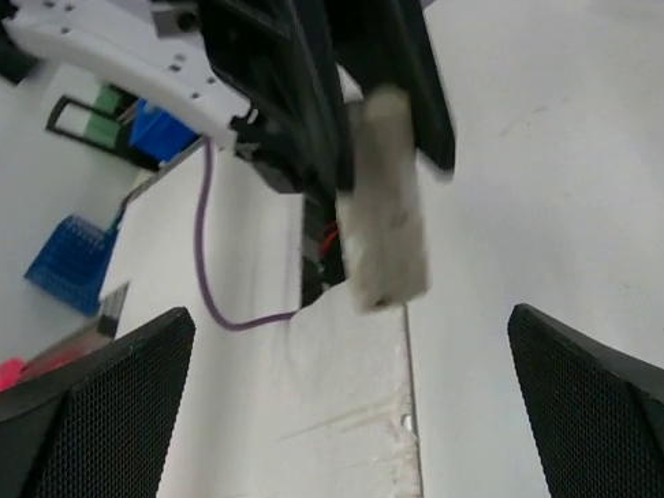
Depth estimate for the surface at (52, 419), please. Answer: The camera is 8.2 cm from the surface at (52, 419).
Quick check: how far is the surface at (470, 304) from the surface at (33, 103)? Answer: Somewhere around 286.2 cm.
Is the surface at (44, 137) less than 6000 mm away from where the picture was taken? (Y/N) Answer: Y
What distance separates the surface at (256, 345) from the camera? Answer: 55.2 cm.
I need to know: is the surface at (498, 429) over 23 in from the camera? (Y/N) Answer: N
